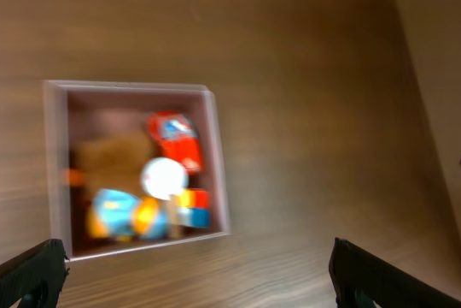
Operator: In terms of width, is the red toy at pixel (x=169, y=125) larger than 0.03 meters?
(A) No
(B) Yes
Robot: (B)
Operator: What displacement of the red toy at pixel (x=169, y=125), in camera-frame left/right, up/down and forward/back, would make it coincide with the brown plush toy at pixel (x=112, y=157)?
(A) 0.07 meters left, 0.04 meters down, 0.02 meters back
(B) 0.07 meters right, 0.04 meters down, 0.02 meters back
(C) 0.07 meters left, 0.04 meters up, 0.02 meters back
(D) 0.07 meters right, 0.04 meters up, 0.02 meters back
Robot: (A)
